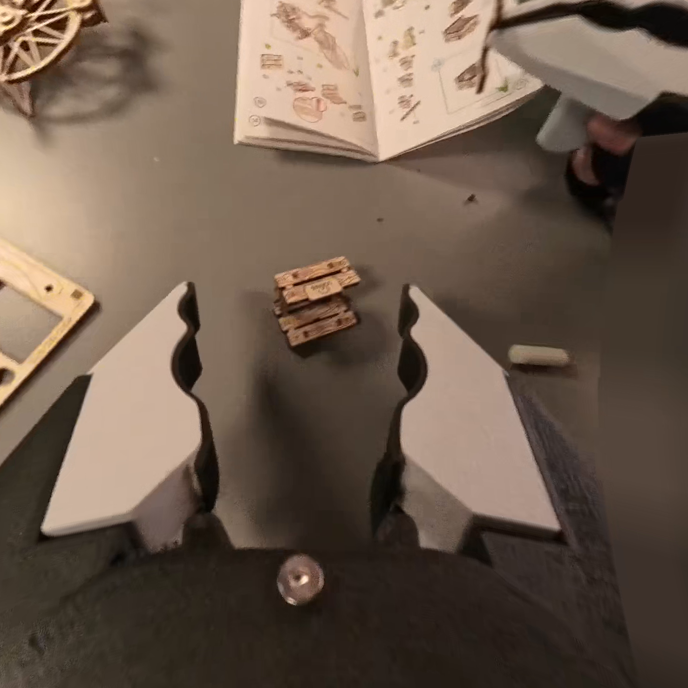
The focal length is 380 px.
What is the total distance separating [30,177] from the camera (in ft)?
0.546

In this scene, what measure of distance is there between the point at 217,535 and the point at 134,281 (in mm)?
147

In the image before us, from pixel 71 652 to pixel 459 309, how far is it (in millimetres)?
200

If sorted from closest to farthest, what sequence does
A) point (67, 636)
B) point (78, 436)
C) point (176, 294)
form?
point (67, 636) → point (78, 436) → point (176, 294)

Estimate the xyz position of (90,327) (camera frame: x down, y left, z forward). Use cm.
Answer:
(-0.7, 11.3, 15.5)

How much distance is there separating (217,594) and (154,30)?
30.3 cm

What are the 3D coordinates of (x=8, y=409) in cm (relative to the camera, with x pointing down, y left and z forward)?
(2.6, 13.4, 13.8)

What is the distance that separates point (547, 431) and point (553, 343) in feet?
0.514

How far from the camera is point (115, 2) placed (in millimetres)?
213

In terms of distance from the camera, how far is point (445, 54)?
0.232m

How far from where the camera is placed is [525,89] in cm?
20.7

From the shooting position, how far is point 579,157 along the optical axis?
23.3 centimetres

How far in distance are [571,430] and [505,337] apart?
0.054 meters

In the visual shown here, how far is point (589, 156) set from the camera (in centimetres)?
22.4

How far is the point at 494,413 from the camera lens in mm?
85

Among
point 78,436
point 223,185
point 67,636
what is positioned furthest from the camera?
point 223,185

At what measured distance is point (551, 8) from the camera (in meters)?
0.144

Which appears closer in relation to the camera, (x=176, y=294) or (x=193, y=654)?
(x=193, y=654)

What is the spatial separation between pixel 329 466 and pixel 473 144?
229mm

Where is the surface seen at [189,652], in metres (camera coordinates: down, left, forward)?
(0.036, 0.018, 0.044)

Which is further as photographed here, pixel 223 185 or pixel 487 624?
pixel 223 185

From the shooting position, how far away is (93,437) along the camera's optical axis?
0.070m
